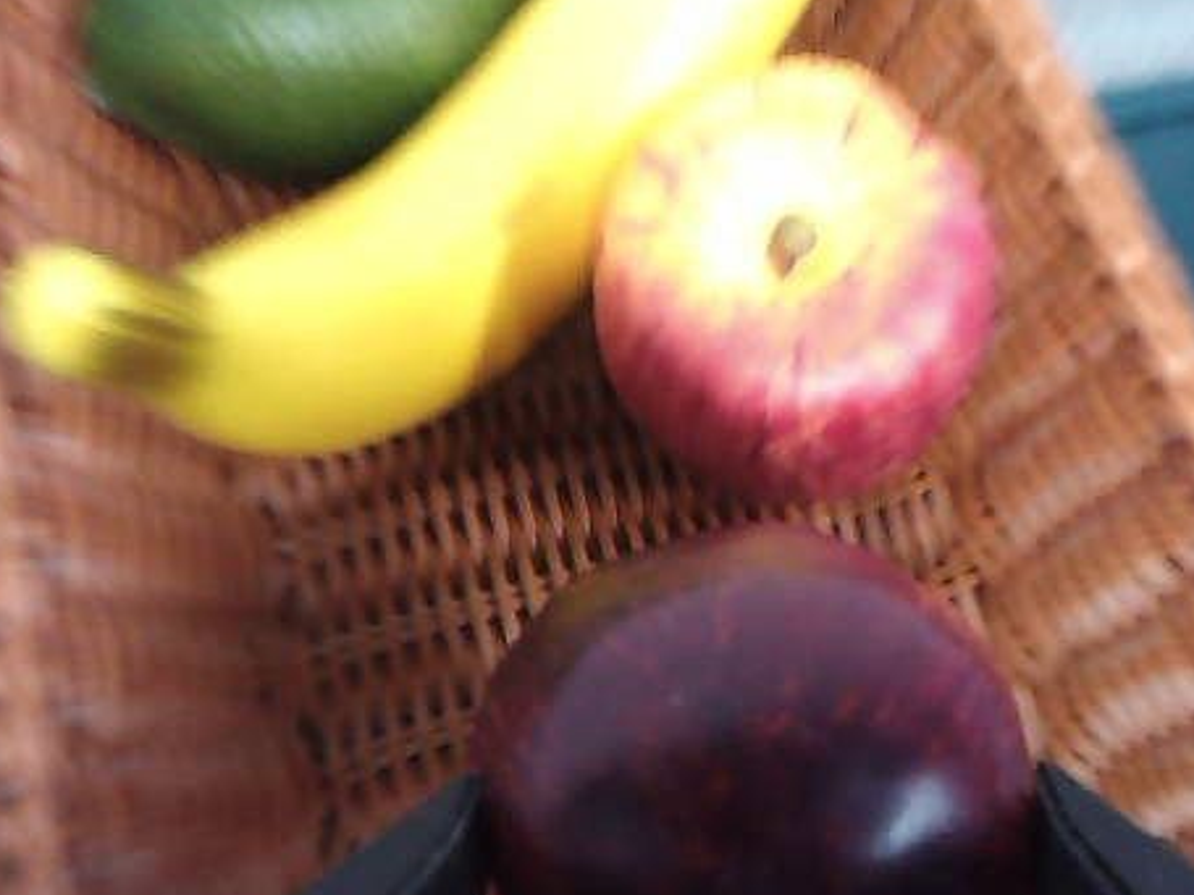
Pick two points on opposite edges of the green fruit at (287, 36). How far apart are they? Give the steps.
Actual size ~ 7.7 cm
Edge pixels: (80, 36), (494, 36)
Apparent size = 494 - 80 = 414 px
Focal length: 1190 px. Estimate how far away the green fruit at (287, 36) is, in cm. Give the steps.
Distance = focal length * actual size / apparent size = 1190 * 7.7 / 414 = 22.1 cm
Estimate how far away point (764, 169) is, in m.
0.192
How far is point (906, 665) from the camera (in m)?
0.108
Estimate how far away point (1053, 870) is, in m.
0.107
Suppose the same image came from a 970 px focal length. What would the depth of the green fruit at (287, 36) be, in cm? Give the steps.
Distance = focal length * actual size / apparent size = 970 * 7.7 / 414 = 18.0 cm
